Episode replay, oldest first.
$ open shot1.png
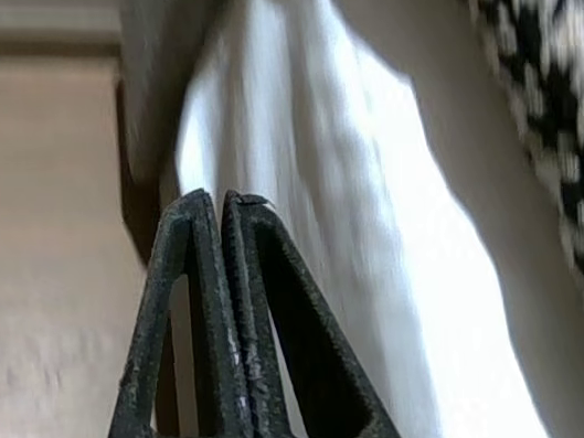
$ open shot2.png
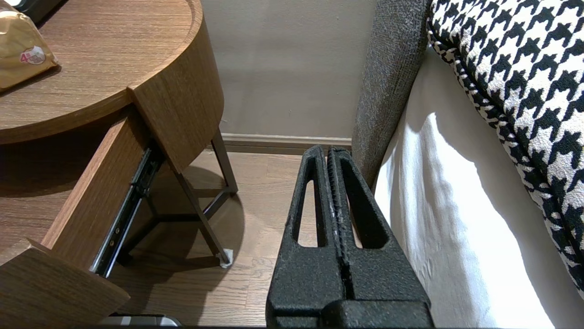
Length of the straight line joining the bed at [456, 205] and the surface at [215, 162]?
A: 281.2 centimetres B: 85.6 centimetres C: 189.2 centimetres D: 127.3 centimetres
B
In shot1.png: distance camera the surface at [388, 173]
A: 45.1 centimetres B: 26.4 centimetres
B
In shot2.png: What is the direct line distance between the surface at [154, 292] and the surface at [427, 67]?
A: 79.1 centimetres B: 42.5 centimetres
A
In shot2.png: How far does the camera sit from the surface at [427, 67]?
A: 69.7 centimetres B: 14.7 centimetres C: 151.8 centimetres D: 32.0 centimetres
D
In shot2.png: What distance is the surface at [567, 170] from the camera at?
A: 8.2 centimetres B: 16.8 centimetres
B
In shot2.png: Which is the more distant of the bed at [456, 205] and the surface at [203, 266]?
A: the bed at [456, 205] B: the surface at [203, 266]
B
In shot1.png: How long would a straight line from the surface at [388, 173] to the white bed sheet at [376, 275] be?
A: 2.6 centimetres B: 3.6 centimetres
B
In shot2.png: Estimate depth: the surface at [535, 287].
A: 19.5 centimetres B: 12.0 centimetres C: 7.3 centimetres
A
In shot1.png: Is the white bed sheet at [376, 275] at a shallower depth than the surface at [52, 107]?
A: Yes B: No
A
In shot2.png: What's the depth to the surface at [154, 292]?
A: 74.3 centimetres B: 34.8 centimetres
A
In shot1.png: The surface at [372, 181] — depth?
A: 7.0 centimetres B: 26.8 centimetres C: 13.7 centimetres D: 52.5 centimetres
B
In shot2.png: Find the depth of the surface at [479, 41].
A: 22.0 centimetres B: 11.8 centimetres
A
